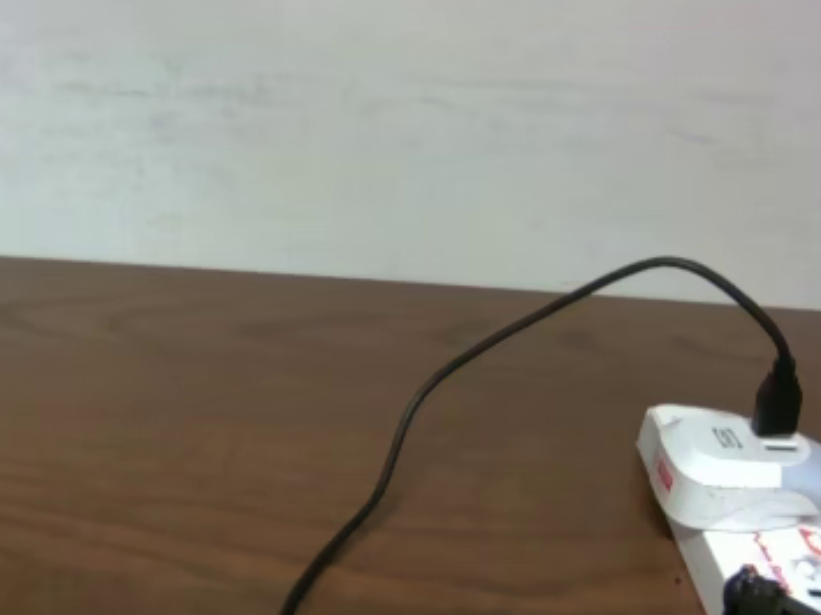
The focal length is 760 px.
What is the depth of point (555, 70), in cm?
51.9
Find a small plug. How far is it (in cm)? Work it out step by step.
Pixel: (778, 400)
Opposite edges: (772, 434), (787, 357)
Size in pixels = sqrt((787 - 772)^2 + (434 - 357)^2) = 78 px
Physical size: about 3.5 cm
Depth = focal length * physical size / size in pixels = 760 * 3.5 / 78 = 34.1 cm
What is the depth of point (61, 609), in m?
0.32
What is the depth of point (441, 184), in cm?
56.9
